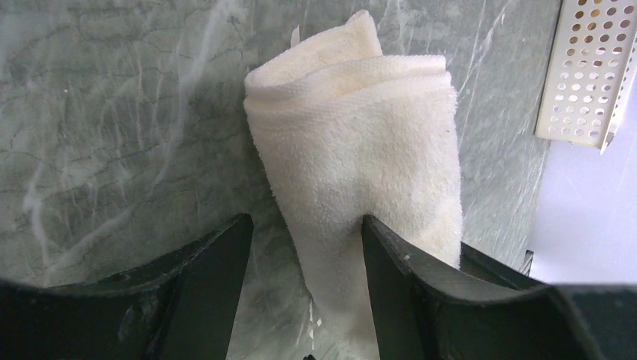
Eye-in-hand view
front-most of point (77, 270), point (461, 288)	point (461, 288)
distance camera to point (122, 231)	11.6cm
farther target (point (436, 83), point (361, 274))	point (361, 274)
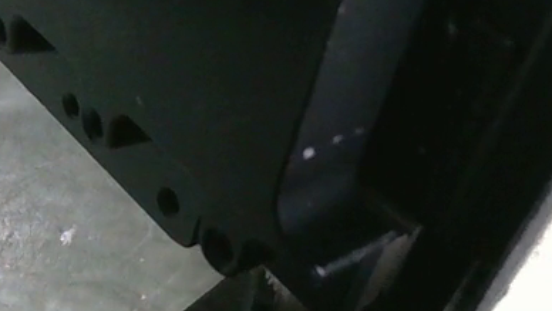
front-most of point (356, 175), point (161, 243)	point (356, 175)
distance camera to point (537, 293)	16.7cm
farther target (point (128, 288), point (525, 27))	point (128, 288)
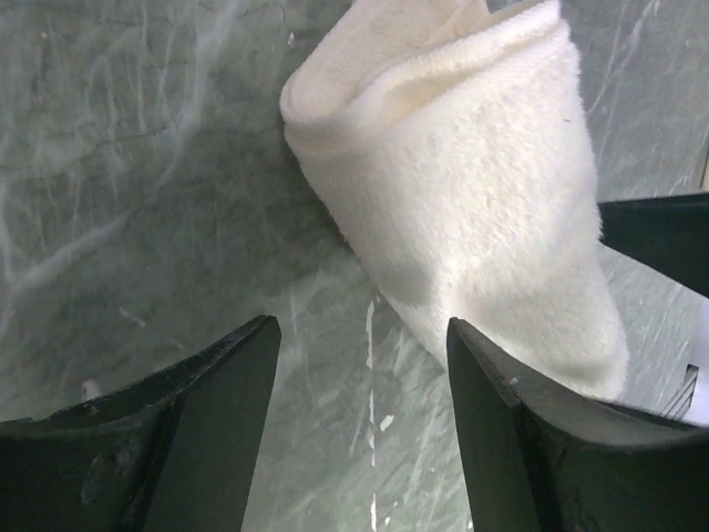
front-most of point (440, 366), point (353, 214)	point (353, 214)
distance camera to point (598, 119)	28.7cm
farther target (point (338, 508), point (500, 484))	point (338, 508)
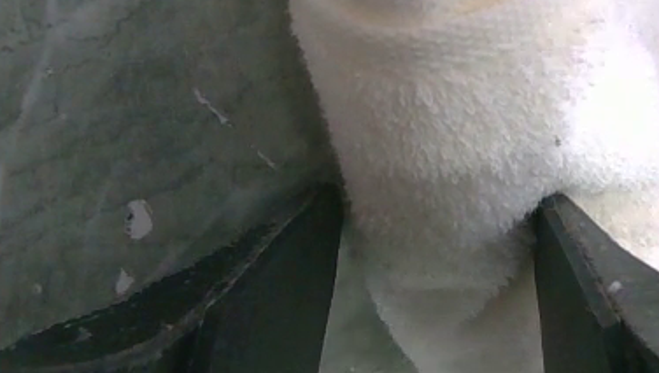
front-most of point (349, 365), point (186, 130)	point (186, 130)
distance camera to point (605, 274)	9.4cm
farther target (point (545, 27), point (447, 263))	point (447, 263)
